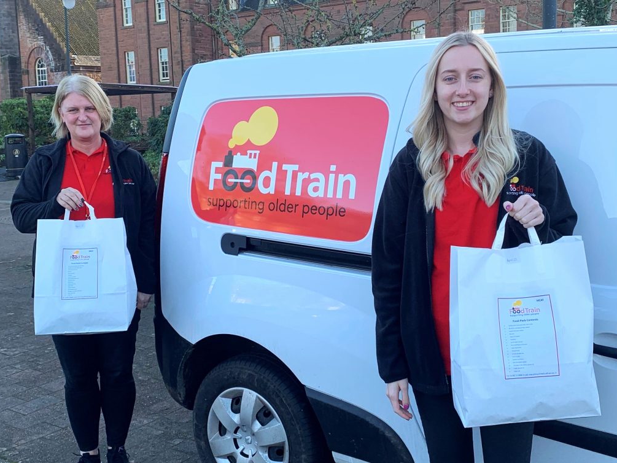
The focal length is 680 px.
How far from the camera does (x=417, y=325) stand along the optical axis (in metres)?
2.06

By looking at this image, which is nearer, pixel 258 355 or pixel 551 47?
pixel 551 47

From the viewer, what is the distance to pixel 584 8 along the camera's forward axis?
834 cm

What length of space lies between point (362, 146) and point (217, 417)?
145cm

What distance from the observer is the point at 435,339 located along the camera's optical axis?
2064 millimetres

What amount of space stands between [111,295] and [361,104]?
4.69 feet

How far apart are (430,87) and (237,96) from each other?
125 centimetres

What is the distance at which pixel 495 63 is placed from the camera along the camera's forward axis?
204cm

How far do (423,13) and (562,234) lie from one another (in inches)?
1264

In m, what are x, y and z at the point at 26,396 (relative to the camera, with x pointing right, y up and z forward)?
(-1.96, -1.14, 4.69)

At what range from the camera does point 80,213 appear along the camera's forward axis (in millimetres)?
3139

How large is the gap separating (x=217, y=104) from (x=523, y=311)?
186 centimetres

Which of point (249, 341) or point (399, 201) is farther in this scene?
point (249, 341)

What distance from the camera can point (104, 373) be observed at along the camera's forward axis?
338 cm

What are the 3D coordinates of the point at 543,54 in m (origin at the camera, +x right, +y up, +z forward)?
(0.77, 0.58, 2.22)

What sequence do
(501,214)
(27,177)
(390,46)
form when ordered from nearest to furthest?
(501,214) < (390,46) < (27,177)

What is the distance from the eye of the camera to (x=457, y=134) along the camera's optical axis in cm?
207

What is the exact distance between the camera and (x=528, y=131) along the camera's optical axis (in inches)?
87.0

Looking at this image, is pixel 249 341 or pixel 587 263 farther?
pixel 249 341

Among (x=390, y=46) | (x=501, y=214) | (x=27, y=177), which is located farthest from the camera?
(x=27, y=177)

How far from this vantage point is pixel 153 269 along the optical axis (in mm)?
3363

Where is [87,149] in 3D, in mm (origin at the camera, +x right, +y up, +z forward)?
(-1063, 394, 3254)

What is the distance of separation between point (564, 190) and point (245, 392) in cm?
163
